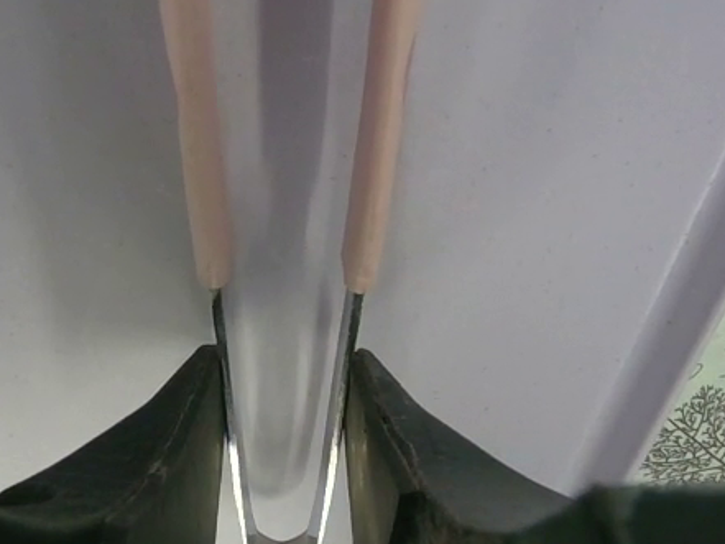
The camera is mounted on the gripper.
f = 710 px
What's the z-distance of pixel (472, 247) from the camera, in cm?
Depth: 15.9 centimetres.
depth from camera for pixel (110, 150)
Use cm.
I'd say 13.1 centimetres.
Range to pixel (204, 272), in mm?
Depth: 146 millimetres.
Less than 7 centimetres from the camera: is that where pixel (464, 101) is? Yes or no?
No.
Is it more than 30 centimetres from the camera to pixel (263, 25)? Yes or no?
No.
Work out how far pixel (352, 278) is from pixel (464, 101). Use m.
I get 0.043 metres.
